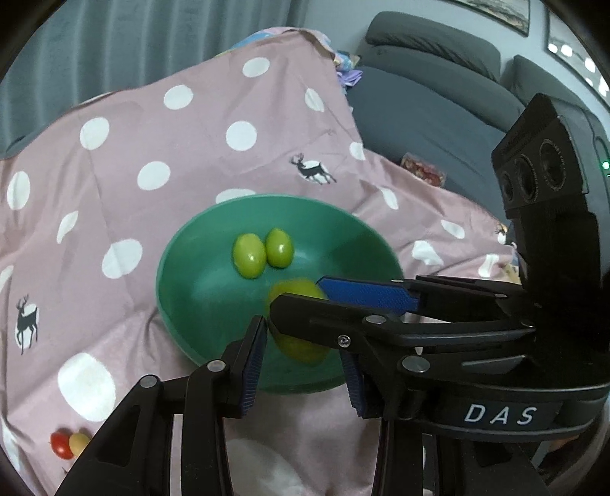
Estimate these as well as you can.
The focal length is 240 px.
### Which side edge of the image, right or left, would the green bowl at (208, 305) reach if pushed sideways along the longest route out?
right

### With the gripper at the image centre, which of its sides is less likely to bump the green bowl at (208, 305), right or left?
right

